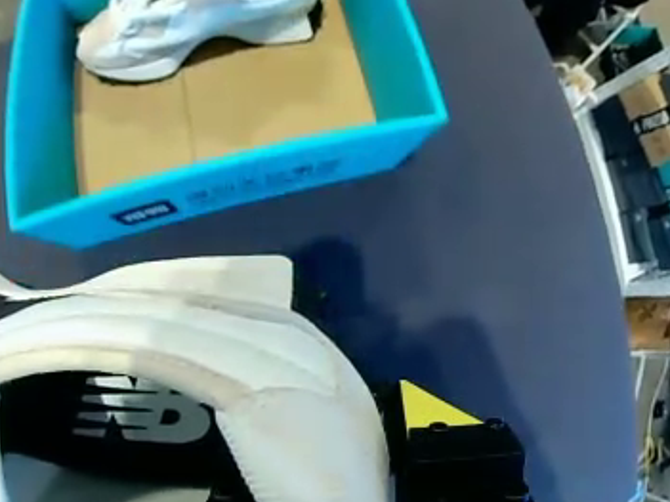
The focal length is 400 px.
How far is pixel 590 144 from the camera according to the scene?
1302 mm

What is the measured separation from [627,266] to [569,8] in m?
1.002

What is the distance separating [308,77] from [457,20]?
0.244 metres

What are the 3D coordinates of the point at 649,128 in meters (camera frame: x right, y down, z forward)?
(1.015, -0.395, 0.966)

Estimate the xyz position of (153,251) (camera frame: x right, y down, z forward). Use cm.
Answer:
(-19.2, 0.1, 39.5)

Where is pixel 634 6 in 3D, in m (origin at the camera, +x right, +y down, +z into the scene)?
(1.074, -0.896, 0.955)

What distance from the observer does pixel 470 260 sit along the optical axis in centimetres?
45.2

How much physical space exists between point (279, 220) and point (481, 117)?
0.289 metres

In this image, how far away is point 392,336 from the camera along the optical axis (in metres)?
0.429

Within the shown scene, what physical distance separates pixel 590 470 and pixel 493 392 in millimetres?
259

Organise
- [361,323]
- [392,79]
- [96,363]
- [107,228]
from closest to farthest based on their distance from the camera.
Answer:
1. [96,363]
2. [107,228]
3. [392,79]
4. [361,323]

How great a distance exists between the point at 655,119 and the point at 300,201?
1224 mm

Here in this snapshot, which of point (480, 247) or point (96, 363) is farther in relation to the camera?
point (480, 247)

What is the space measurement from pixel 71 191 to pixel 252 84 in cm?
23.7

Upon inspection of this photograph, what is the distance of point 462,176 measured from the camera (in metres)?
0.460

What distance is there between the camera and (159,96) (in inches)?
15.92

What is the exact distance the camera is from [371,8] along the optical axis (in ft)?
1.221

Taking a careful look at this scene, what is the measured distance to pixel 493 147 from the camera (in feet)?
1.547

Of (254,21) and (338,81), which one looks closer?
(254,21)

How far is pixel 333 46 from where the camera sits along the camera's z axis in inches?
17.43

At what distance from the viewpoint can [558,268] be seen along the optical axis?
18.63 inches

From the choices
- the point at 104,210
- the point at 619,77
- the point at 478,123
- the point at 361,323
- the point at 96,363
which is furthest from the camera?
the point at 619,77

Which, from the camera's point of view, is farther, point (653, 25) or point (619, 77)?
point (653, 25)
